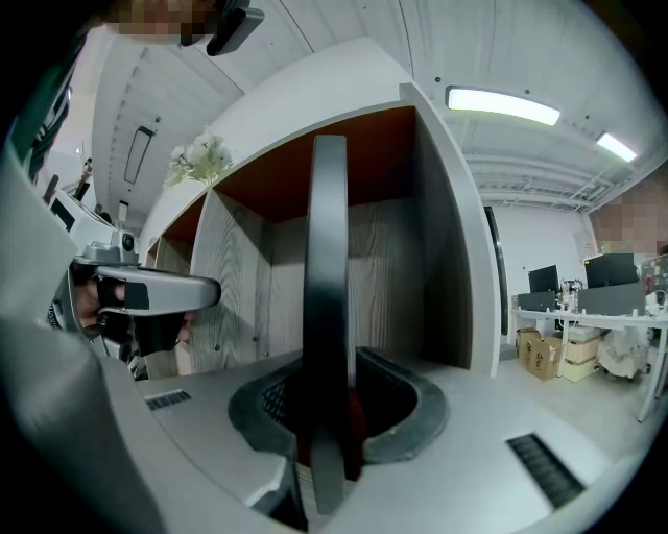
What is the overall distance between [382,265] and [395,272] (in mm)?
20

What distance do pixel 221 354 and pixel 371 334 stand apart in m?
0.212

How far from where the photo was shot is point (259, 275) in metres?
0.256

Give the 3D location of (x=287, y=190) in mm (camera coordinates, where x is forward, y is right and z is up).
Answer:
(195, -64, 102)

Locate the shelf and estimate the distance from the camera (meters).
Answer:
[450,262], 0.085 meters

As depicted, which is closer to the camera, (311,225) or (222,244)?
(311,225)

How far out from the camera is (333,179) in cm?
8.3

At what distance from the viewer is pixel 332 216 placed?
8.0cm

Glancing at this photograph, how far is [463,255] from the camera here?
64mm

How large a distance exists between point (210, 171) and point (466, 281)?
593 mm

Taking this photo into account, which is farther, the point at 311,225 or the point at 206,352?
the point at 206,352

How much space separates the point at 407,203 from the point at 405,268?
0.093 meters

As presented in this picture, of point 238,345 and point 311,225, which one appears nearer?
point 311,225

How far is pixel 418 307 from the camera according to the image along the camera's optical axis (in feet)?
0.610

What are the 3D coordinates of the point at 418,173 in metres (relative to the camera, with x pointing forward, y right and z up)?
(0.136, 0.084, 0.095)

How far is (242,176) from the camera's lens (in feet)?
0.535

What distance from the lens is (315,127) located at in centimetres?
11.2

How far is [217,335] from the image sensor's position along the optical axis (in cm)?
17.6
